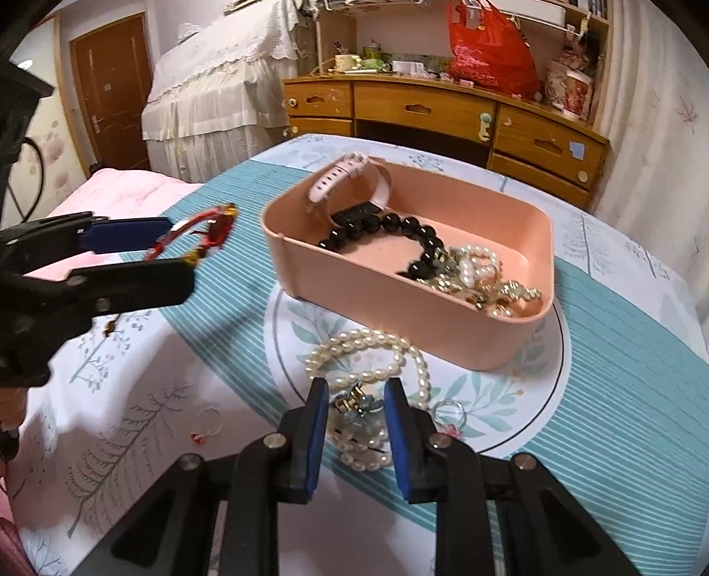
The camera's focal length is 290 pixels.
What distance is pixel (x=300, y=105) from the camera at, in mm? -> 982 mm
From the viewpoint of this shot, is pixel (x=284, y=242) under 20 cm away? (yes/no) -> yes
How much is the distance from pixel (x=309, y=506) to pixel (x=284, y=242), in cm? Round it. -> 13 cm
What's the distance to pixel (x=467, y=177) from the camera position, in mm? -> 314 mm
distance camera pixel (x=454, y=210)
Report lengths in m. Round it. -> 0.22 m
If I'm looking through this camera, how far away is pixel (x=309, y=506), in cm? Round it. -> 10 cm
